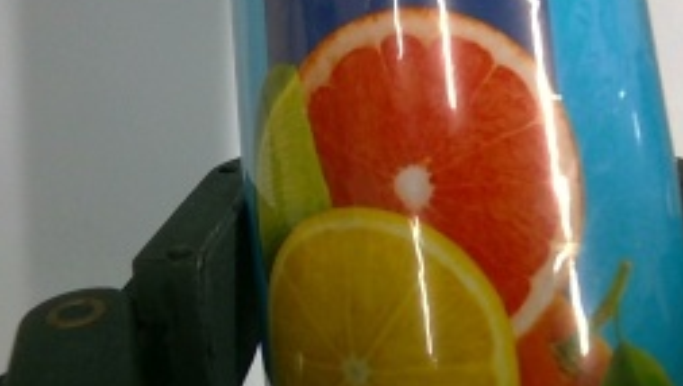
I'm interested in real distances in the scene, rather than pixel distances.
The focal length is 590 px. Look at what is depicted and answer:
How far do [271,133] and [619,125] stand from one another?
3.9 centimetres

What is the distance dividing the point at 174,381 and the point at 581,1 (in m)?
0.06

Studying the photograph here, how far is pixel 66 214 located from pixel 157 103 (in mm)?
44

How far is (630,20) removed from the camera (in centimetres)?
6.5

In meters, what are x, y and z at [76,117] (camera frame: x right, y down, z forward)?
(-0.081, -0.024, 0.189)

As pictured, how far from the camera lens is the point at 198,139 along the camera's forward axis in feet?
0.67

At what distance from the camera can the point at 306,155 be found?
0.07 metres

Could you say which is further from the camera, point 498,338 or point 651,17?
point 651,17

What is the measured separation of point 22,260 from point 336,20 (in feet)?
0.51

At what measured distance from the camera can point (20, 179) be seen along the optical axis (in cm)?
18.4

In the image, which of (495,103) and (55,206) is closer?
(495,103)

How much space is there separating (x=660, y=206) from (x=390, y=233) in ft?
0.10

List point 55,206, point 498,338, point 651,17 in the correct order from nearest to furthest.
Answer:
point 498,338
point 55,206
point 651,17

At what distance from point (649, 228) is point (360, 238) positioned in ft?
0.10

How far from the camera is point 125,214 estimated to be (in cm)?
19.5

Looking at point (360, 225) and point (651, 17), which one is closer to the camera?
point (360, 225)

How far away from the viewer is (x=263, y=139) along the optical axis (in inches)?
2.78

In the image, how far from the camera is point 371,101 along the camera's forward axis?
0.203 ft

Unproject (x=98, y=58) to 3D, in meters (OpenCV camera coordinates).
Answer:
(-0.076, -0.043, 0.191)

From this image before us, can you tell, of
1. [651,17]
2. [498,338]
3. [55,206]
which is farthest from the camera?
[651,17]

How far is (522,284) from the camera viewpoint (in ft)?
0.19

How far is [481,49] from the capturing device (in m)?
0.06

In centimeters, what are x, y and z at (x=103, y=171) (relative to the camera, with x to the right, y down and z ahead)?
(-7.4, -0.7, 19.3)
